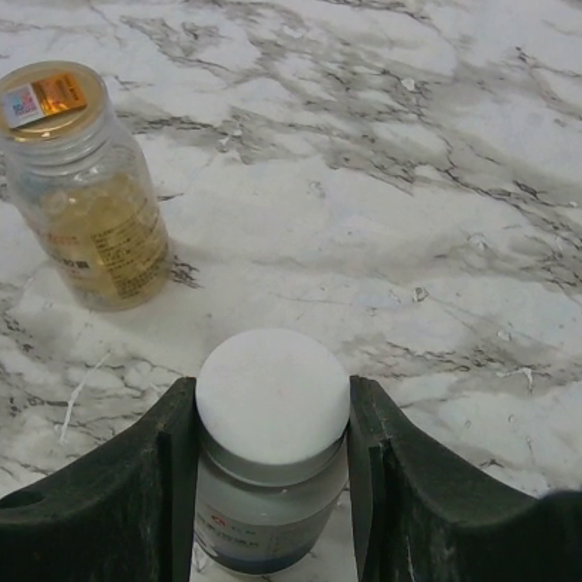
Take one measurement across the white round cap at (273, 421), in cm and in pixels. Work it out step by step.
Real size ≈ 3.9 cm
Opposite edges: (273, 329), (273, 484)
Size in pixels = 484 − 329 = 155 px
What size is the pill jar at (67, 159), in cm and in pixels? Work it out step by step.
Real size ≈ 10.0 cm
Opposite edges: (18, 70), (145, 299)
Size in pixels = √((145 − 18)² + (299 − 70)²) = 262 px
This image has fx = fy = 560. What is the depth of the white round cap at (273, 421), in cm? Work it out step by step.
Depth = focal length × real size ÷ size in pixels = 560 × 3.9 ÷ 155 = 14.1 cm
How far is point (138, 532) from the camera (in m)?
0.07
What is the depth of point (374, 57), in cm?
34.7
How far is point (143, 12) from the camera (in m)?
0.36
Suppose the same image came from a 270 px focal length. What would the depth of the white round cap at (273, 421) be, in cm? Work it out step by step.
Depth = focal length × real size ÷ size in pixels = 270 × 3.9 ÷ 155 = 6.8 cm
